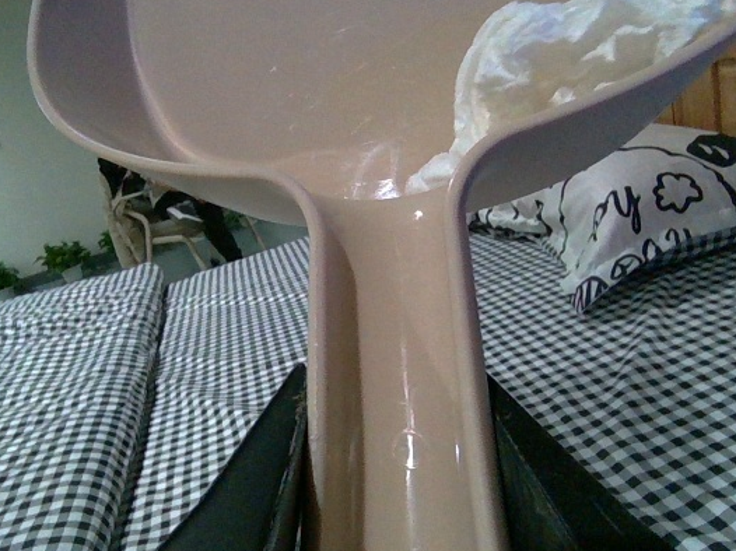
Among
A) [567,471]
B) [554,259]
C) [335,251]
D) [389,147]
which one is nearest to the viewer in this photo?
[567,471]

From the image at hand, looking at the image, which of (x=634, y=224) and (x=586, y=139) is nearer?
(x=586, y=139)

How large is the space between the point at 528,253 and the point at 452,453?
999mm

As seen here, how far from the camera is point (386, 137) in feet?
0.552

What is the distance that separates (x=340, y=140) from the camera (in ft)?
0.575

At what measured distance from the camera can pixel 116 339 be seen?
3.537 ft

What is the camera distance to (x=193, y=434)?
796 mm

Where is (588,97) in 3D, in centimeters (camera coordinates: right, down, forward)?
(3.8, -3.1, 9.7)

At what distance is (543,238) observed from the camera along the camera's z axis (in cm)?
100.9

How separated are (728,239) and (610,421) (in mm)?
409

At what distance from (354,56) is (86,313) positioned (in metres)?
1.298

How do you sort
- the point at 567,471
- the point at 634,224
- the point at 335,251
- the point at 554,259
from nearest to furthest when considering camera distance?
the point at 567,471
the point at 335,251
the point at 634,224
the point at 554,259

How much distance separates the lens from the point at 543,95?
0.442 ft

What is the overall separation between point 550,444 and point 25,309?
160.2 cm

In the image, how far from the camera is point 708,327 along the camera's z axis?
0.695 m

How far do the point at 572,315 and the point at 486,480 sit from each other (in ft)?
2.517

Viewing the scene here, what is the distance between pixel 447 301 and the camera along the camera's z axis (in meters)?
0.094

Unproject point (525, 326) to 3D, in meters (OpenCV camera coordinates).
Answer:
(0.222, 0.072, 0.802)

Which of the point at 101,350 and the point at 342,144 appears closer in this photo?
the point at 342,144

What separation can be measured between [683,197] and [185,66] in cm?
79.0

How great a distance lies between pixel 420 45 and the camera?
17.6cm

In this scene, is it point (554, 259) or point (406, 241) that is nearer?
point (406, 241)

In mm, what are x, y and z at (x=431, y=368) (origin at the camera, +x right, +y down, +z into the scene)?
(10, 15, 91)
